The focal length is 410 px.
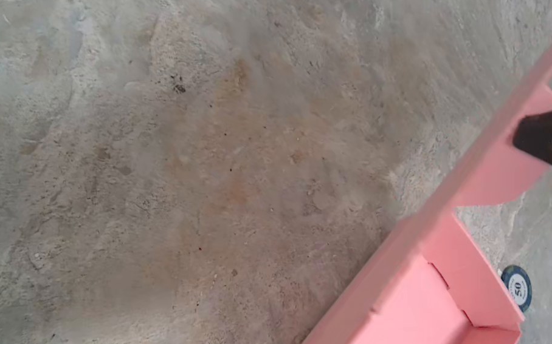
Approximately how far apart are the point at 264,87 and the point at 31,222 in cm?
16.1

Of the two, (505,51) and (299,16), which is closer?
(299,16)

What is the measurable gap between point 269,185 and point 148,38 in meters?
0.107

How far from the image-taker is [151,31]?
0.268 metres

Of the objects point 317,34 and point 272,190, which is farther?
point 317,34

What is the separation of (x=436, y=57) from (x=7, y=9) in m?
0.315

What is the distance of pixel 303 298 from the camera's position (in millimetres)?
258

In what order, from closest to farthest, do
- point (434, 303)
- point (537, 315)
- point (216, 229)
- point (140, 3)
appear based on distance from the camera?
point (216, 229) < point (140, 3) < point (434, 303) < point (537, 315)

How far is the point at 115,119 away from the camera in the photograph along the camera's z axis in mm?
242

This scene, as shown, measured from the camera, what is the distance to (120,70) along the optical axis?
0.252 meters

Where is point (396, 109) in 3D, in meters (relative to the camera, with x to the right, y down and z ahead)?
(0.097, -0.043, 0.343)

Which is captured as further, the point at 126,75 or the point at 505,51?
the point at 505,51

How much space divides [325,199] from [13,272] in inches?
7.41

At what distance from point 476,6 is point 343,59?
0.184 metres

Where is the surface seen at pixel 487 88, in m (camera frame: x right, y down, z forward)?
(0.200, -0.069, 0.406)

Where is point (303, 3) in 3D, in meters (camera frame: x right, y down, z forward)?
(0.020, -0.109, 0.328)

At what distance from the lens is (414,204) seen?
0.325 m

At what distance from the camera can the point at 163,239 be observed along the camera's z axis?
23.2 centimetres

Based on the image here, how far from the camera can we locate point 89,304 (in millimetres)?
205

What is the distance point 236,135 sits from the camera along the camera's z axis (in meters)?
0.272

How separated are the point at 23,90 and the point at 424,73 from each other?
11.67 inches

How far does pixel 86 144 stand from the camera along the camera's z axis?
231 millimetres

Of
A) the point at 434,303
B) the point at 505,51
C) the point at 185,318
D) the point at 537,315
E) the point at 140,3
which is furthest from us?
the point at 505,51
